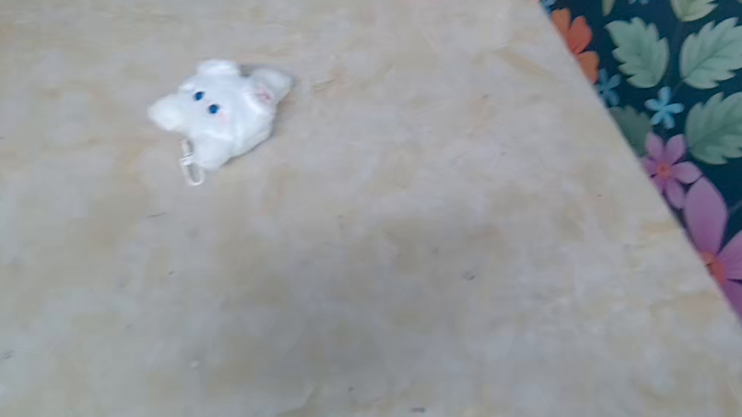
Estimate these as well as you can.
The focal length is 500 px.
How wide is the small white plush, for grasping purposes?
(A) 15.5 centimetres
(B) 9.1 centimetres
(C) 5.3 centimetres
(B) 9.1 centimetres
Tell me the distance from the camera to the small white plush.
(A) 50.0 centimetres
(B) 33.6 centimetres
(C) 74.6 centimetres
(B) 33.6 centimetres
